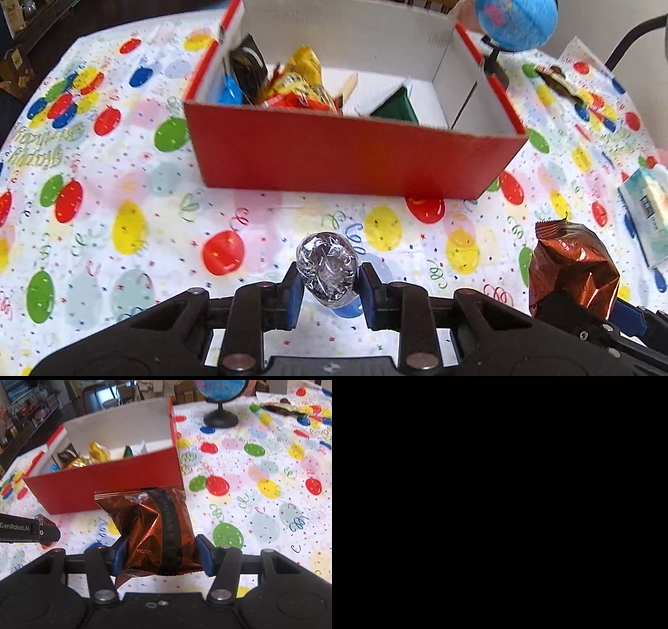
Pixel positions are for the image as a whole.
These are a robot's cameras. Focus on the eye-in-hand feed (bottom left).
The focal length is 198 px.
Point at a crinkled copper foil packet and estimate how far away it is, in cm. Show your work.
Location: (151, 524)
Edges: (139, 490), (156, 574)
Span in pixels = sqrt((156 - 139)^2 + (574 - 490)^2) = 86 px
Physical span ≈ 6.0 cm
Depth = focal length * physical span / span in pixels = 198 * 6.0 / 86 = 13.8 cm
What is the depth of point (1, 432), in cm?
216.7
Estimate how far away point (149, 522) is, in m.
0.129
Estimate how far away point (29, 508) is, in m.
0.393
